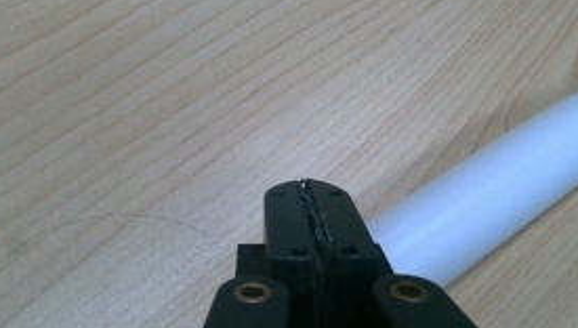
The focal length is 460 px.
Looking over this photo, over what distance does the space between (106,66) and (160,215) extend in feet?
0.189

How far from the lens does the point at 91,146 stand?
5.50 inches

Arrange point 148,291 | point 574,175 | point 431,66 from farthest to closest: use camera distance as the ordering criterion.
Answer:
1. point 431,66
2. point 574,175
3. point 148,291

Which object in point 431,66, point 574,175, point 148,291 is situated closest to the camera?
point 148,291

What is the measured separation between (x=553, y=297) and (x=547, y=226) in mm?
23

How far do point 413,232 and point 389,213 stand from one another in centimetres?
1.2

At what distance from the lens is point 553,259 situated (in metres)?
0.144

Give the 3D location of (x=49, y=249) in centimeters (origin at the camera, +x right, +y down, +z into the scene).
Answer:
(-6.9, 2.4, 12.4)

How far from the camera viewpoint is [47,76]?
0.486ft

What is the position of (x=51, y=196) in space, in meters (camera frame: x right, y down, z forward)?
(-0.071, 0.010, 0.131)

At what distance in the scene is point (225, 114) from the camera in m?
0.151

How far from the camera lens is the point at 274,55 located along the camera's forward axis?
164 millimetres

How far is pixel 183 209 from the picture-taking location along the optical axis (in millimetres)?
135

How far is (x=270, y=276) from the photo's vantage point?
7.8 cm

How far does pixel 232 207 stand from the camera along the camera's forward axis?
137mm

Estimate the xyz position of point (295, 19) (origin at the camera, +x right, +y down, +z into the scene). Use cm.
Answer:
(0.2, -5.3, 17.2)

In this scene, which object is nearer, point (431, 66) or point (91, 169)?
point (91, 169)

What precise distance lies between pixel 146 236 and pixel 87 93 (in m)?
0.054

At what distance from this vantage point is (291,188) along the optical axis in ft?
0.349

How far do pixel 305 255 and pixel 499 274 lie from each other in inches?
3.40

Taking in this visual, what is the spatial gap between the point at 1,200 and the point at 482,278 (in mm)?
145

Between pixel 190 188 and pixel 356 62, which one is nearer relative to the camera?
pixel 190 188
